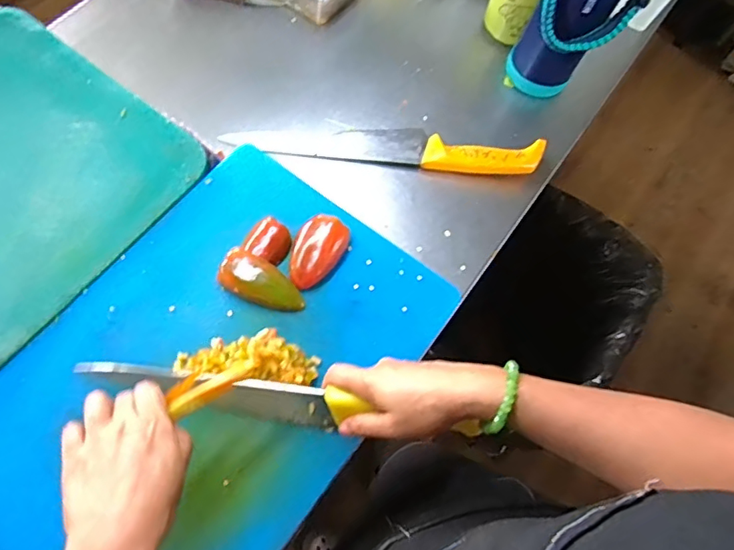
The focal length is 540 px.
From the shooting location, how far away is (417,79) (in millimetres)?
693

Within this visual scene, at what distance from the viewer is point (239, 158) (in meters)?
0.59

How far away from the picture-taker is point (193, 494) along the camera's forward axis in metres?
0.46

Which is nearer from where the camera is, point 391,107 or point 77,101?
point 77,101

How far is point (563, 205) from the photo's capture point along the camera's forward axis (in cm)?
99.5

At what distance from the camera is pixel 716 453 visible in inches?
13.58

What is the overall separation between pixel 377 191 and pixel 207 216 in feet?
0.62

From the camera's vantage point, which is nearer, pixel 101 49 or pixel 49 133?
pixel 49 133

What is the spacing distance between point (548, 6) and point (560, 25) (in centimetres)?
4.0

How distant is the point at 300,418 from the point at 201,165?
11.47 inches

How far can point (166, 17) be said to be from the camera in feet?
2.22

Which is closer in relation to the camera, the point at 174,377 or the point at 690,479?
the point at 690,479

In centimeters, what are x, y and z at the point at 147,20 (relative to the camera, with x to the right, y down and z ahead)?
(-28.1, -32.6, 67.2)

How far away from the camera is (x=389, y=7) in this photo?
74.4 centimetres

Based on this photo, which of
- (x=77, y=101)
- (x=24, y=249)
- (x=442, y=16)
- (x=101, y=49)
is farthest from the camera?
(x=442, y=16)

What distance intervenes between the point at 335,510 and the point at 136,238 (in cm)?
85.1

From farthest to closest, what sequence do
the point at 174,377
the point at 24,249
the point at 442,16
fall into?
the point at 442,16 > the point at 24,249 > the point at 174,377

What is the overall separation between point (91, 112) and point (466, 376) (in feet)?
1.59

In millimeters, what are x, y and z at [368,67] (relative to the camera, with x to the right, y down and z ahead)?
(1, -270, 699)

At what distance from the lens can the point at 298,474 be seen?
1.580 ft

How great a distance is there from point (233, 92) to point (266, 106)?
0.05m

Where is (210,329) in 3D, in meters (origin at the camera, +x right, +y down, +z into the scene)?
(-0.154, 0.054, 0.520)

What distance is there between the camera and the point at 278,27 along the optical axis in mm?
698
